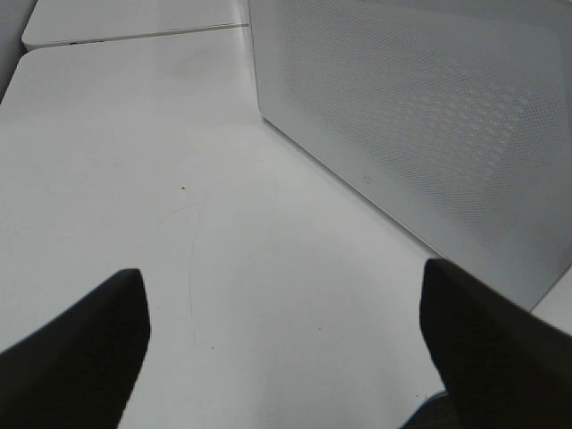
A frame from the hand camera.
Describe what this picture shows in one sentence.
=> A mostly bare white surface with a few small specks and faint marks lies below a grey, finely textured panel at the upper right, with dark gripper fingers in the lower corners.
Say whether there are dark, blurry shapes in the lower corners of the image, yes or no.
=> Yes, there are.
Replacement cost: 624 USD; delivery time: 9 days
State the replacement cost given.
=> 624 USD
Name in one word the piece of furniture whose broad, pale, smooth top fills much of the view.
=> Table
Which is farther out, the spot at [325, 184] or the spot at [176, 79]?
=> spot at [176, 79]
